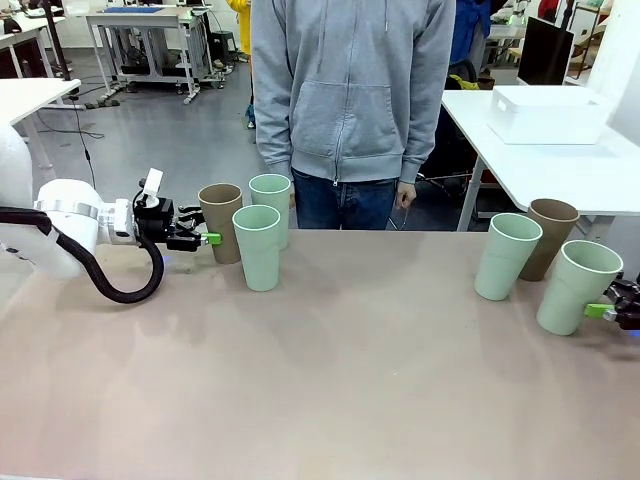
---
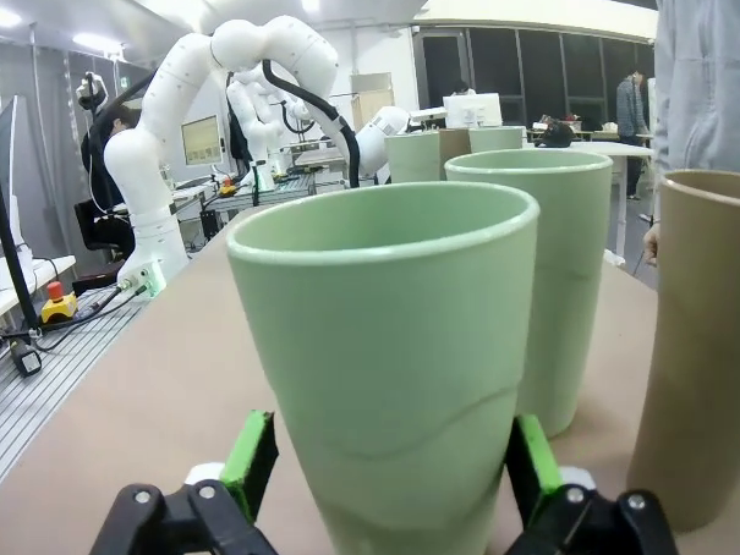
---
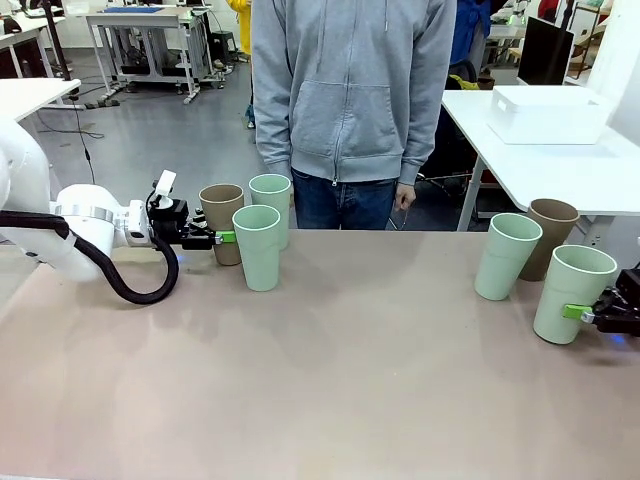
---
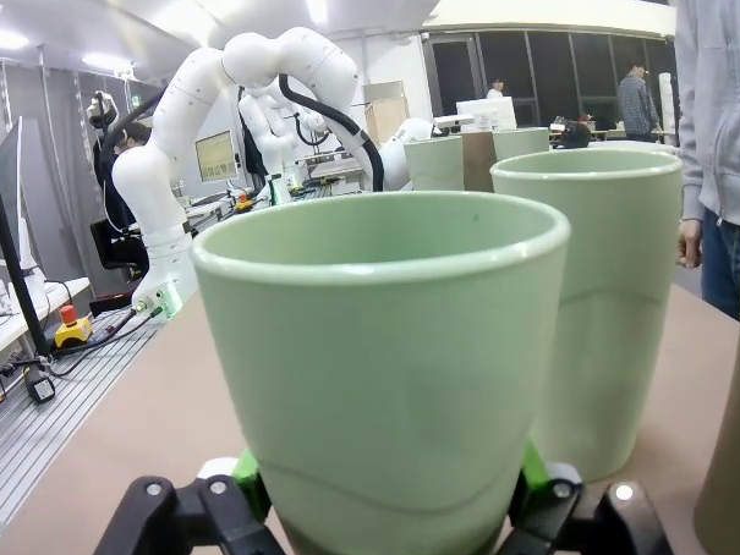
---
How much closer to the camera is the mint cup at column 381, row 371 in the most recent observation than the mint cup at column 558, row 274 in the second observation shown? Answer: 0.133 m
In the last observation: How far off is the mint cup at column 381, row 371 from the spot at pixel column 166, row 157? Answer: 0.942 m
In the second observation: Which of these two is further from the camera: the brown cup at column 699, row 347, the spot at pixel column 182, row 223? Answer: The spot at pixel column 182, row 223
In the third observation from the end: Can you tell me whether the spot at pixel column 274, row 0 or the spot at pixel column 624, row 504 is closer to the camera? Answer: The spot at pixel column 624, row 504
